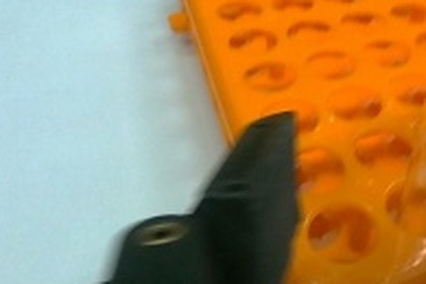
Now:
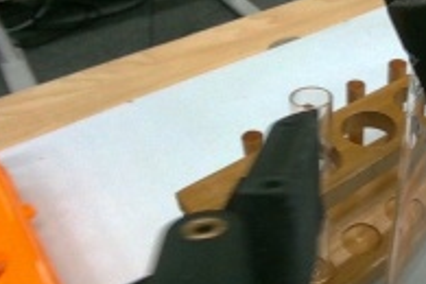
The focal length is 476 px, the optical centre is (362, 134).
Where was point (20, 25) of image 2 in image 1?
out of view
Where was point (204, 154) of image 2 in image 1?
out of view
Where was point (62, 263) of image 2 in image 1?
hidden
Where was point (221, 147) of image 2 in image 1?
out of view
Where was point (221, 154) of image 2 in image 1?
out of view
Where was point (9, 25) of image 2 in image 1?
out of view
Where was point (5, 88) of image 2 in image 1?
out of view
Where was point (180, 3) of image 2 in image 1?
out of view
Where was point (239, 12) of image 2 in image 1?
out of view
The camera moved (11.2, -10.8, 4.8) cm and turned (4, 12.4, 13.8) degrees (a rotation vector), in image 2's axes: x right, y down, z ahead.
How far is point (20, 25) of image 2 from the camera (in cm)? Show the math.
In image 1: out of view, so can't triangulate
Depth ≈ 160.2 cm
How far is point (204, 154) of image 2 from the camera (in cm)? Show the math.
In image 1: out of view, so can't triangulate
Depth ≈ 30.1 cm
